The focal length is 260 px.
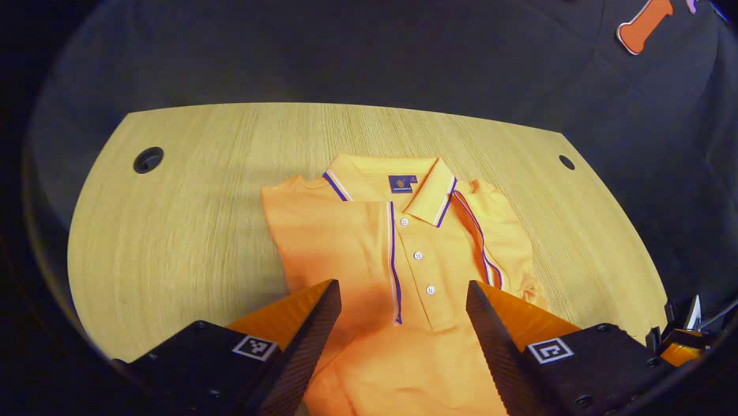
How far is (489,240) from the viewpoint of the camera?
0.281m

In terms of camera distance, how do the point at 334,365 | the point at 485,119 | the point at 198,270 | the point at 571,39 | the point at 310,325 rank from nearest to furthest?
the point at 310,325 → the point at 334,365 → the point at 198,270 → the point at 571,39 → the point at 485,119

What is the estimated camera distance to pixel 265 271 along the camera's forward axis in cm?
23.5

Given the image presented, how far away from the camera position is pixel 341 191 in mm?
296

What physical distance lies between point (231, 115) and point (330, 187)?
24.1 cm

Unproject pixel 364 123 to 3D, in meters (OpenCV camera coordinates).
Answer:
(-0.010, -0.156, 0.395)

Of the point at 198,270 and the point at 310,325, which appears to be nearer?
the point at 310,325

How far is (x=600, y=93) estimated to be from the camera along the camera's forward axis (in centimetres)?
35.9

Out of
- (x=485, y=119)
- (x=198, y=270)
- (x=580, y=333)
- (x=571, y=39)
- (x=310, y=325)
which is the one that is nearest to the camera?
(x=580, y=333)

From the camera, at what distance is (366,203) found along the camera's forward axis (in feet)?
0.950

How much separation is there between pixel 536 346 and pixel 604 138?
2.945 feet

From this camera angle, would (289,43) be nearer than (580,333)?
No

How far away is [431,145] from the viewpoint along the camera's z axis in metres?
0.392

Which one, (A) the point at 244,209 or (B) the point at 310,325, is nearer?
(B) the point at 310,325

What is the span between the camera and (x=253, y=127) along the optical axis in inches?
13.63

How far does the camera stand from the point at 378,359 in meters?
0.196

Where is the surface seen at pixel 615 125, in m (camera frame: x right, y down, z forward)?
(0.769, -0.275, 0.463)

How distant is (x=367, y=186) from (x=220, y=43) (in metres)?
0.334

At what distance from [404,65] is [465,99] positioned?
0.511 feet

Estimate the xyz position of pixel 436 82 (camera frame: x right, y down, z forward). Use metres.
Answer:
(0.111, -0.243, 0.373)

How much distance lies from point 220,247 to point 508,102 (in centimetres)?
56.9

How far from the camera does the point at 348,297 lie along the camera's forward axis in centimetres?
22.5

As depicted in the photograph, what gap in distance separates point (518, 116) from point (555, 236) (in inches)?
12.99
